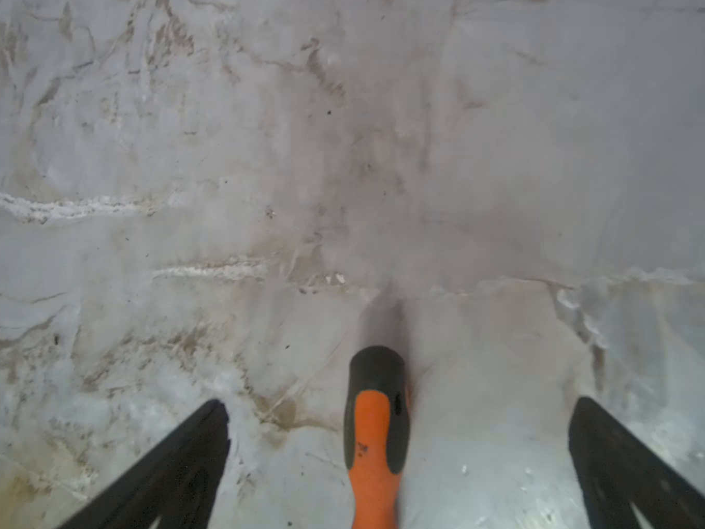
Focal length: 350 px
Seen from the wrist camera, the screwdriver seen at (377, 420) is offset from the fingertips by 6 mm to the left.
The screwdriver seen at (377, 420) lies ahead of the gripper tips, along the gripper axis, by 19 mm.
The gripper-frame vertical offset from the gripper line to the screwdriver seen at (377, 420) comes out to 29 mm down.
